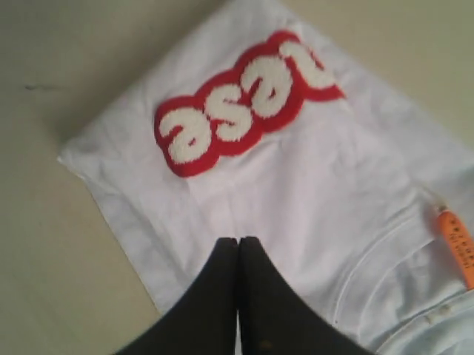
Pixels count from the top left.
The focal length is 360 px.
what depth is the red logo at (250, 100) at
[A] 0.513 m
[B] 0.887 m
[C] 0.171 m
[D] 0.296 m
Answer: [D] 0.296 m
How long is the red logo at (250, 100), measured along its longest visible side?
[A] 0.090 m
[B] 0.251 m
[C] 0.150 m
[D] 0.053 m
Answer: [C] 0.150 m
